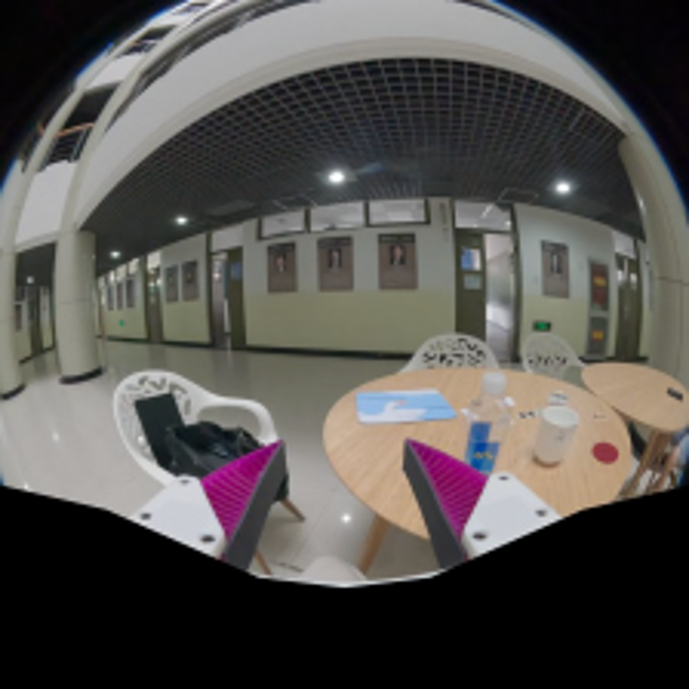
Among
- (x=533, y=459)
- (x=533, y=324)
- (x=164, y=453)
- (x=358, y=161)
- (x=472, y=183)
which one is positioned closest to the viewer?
(x=533, y=459)

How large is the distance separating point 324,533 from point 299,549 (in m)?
0.163

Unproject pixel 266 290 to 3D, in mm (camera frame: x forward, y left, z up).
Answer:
(4661, 1425, 954)

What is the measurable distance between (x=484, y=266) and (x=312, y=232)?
2870 millimetres

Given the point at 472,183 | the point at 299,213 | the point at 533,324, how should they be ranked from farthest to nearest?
1. the point at 299,213
2. the point at 533,324
3. the point at 472,183

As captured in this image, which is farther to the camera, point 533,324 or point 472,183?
point 533,324

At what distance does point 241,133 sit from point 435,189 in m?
2.659

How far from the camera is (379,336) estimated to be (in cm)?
432.0

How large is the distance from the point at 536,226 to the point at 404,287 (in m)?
2.555

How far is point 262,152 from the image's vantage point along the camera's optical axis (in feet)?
6.589

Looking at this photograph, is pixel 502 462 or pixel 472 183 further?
pixel 472 183

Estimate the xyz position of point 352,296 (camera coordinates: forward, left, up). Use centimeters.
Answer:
(429.8, -11.5, 75.2)

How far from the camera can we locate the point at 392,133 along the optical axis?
1831mm

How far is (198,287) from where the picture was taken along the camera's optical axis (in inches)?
189.98

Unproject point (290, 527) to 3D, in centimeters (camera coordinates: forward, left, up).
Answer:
(116.5, 29.0, -98.0)

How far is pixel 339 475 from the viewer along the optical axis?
454mm

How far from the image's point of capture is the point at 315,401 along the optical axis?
279.8cm

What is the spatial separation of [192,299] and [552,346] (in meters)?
5.885

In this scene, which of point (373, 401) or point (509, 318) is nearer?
point (373, 401)

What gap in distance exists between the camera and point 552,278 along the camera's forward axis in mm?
3294

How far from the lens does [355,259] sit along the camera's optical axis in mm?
4158

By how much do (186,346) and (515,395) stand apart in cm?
621.2

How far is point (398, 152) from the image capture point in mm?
2196
